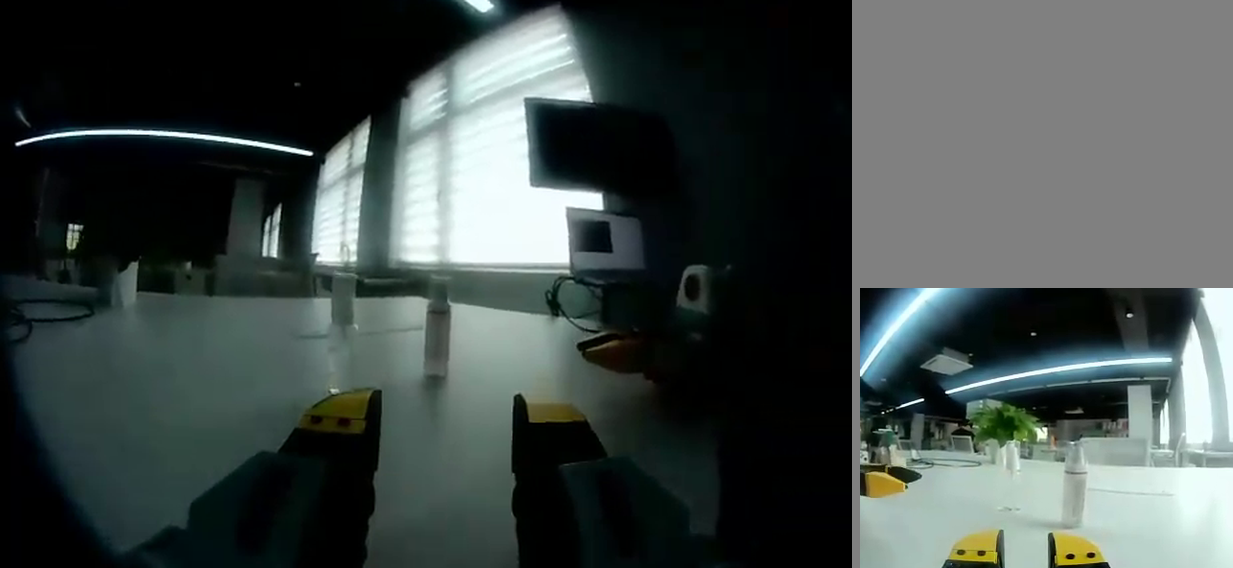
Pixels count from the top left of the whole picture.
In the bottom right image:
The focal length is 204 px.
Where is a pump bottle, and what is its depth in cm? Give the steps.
Pixel: (1074, 485)
Edge pixels: (1064, 482), (1087, 484)
Span in pixels = √((1087 - 1064)² + (484 - 482)²) = 23 px
Physical span ≈ 3.3 cm
Distance from the camera = focal length × physical span / span in pixels = 204 × 3.3 / 23 = 29.3 cm
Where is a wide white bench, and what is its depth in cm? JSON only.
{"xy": [1177, 533], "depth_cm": 20.4}
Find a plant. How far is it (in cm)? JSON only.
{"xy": [1003, 424], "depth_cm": 96.8}
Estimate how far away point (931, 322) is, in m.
2.569
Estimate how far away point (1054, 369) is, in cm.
397.5
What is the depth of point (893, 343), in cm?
288.9
